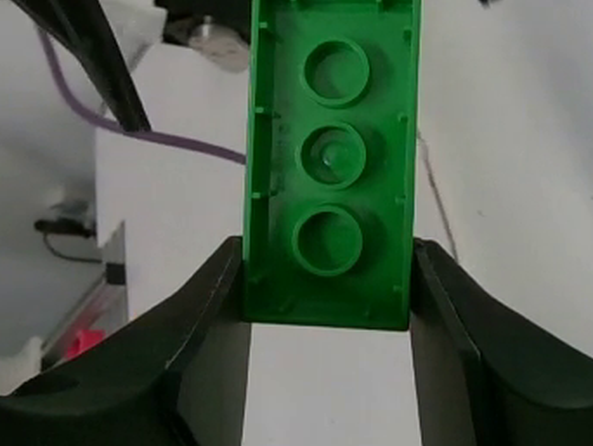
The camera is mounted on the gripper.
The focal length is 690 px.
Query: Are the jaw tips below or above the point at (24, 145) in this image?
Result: below
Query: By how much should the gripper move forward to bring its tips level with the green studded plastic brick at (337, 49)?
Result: approximately 0.020 m
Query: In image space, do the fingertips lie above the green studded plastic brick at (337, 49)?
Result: no
